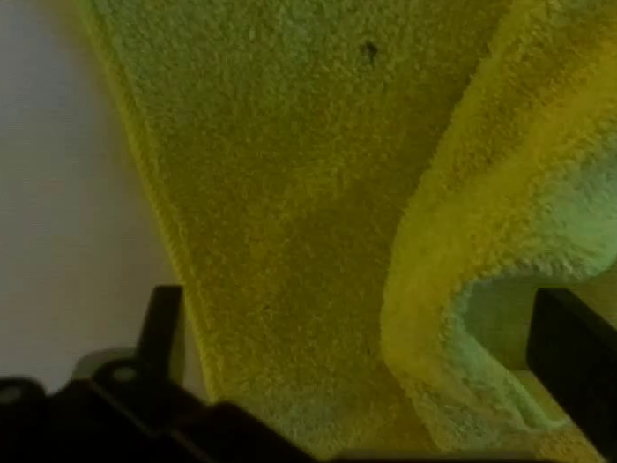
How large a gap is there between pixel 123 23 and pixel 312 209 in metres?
0.083

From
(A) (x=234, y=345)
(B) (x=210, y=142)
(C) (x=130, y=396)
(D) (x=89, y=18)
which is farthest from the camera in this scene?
(A) (x=234, y=345)

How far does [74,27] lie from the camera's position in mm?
185

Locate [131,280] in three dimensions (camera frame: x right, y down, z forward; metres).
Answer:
(-0.061, 0.017, 0.217)

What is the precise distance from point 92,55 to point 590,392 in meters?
0.157

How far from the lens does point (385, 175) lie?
0.216m

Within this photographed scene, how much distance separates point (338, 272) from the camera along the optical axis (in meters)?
0.227

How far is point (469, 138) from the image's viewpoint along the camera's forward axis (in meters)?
0.201

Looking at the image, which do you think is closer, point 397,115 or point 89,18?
point 89,18

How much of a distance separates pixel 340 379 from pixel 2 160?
141 mm

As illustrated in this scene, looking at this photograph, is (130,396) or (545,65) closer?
(130,396)

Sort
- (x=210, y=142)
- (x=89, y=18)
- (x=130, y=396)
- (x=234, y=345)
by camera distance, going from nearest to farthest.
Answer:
(x=130, y=396), (x=89, y=18), (x=210, y=142), (x=234, y=345)

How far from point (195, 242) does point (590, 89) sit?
0.126 m

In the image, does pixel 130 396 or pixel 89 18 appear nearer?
pixel 130 396

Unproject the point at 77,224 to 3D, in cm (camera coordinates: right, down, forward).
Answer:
(-7.6, -0.2, 20.6)

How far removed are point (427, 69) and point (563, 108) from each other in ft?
0.134

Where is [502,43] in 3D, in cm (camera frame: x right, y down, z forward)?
(5.7, -5.6, 19.8)

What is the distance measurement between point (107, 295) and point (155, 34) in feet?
0.293

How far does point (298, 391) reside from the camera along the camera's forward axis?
24.2cm

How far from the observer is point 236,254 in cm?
21.8

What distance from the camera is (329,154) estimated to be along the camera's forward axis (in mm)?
210

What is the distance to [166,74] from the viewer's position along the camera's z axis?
0.627ft

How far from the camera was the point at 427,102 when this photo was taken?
0.686 ft
